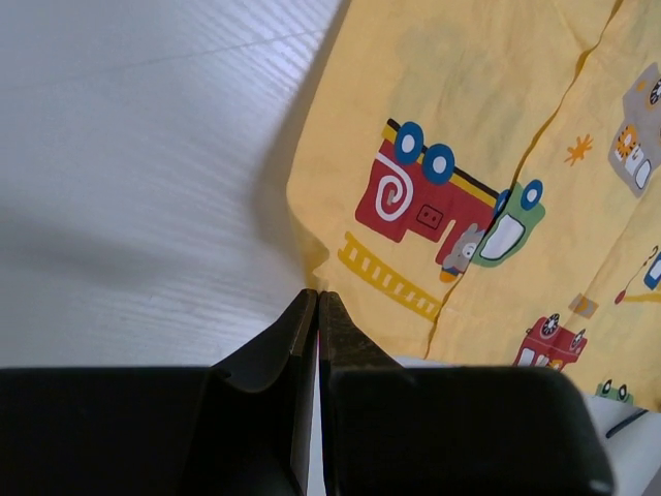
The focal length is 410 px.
How far away does the surface at (156, 424) sit from the point where this was shot, in millimeters? A rough figure will do.
=> 31 mm
How far away does the surface at (475, 197) sit from the point where this was shot, in millimeters? A rough figure will do.
=> 208 mm
How far away does the surface at (530, 251) sit from the point where this was shot, in millimeters? A rough figure will do.
=> 251 mm
How far away does the surface at (367, 383) sit from the point where this was shot, in millimeters? A rough figure will do.
=> 33 mm
How far away does the surface at (450, 208) sit from the point where this was shot, in millimeters? A rough figure will do.
=> 203 mm
How far away does the surface at (266, 260) sit from the point where this was shot, in millimeters? A rough figure will do.
=> 168 mm
